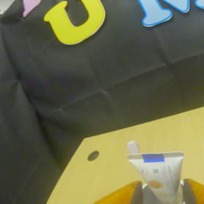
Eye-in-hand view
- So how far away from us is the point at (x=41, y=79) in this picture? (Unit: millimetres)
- Roughly 871 millimetres from the viewpoint.
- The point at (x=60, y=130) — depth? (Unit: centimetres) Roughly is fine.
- It's 101 centimetres away.
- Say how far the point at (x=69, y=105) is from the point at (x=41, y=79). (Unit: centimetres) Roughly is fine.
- My estimate is 26 centimetres.
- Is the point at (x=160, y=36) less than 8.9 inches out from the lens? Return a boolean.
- false
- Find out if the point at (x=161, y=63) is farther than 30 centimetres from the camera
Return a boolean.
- true
